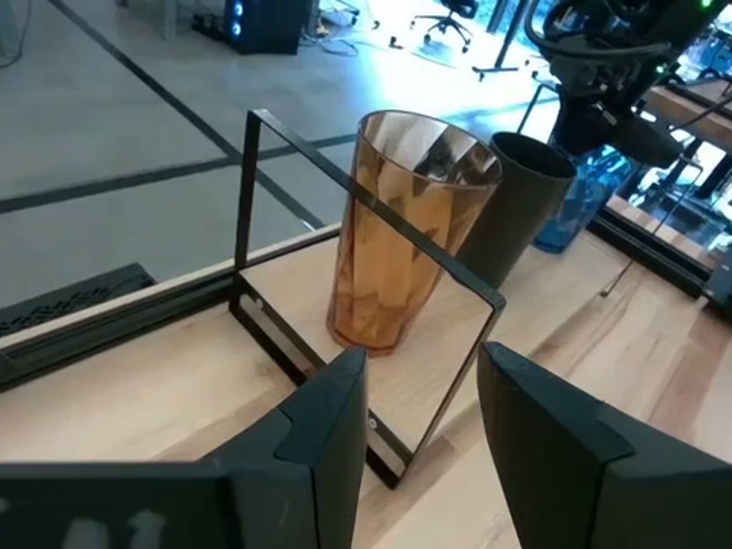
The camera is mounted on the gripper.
[request] Which horizontal and vertical shift centers the end effector on the amber tumbler near <447, 166> in cm? Format: JSON Count left and down as positive.
[reply] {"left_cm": -3.7, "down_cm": -1.4}
[request] left or right of the jaws: the black cup near <539, 195>
Format: JSON
[reply] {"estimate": "right"}
[request] What's the distance from my viewpoint to the amber tumbler near <447, 166> in cm? Format: JSON
[reply] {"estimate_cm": 32.7}
[request] How much does the wrist need to advance for the fingertips to be even with the black cup near <539, 195> in cm? Format: JSON
[reply] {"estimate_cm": 29.8}
